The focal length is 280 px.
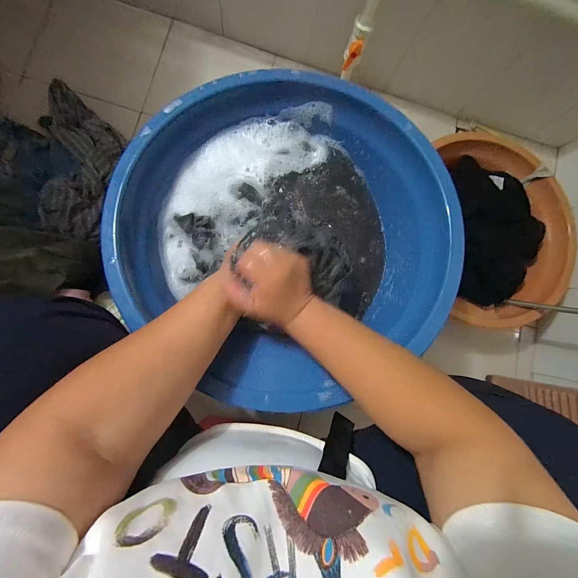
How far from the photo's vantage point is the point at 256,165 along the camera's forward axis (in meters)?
0.475

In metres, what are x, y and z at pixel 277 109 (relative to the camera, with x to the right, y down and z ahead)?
(-0.019, -0.299, 0.475)

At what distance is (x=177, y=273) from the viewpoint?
450 mm

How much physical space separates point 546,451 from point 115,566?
1.401 feet

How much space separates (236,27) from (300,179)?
63.2 centimetres

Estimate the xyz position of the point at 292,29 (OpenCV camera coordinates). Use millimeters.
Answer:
(9, -723, 793)

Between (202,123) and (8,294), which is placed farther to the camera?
(8,294)

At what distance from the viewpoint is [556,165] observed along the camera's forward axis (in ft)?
3.091

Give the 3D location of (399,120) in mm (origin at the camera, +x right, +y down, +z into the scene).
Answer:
(171, -260, 440)

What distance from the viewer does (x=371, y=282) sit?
51.1 cm

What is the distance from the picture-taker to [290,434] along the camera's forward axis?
0.346 m

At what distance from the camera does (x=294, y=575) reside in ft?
0.547

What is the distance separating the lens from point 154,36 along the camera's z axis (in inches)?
31.68

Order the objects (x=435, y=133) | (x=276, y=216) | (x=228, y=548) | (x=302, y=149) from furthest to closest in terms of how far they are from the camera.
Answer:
(x=435, y=133) → (x=302, y=149) → (x=276, y=216) → (x=228, y=548)

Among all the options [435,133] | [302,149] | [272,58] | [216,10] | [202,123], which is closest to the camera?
[202,123]

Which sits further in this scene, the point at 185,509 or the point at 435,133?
the point at 435,133

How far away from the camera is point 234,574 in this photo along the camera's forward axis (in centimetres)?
15.7

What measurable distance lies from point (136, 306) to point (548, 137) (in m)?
1.226

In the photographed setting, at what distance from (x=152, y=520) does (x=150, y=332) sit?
15.0 centimetres

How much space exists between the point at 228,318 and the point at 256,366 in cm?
8.1

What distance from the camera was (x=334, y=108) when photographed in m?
0.468

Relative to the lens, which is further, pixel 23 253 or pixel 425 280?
pixel 23 253

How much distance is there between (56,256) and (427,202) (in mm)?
699
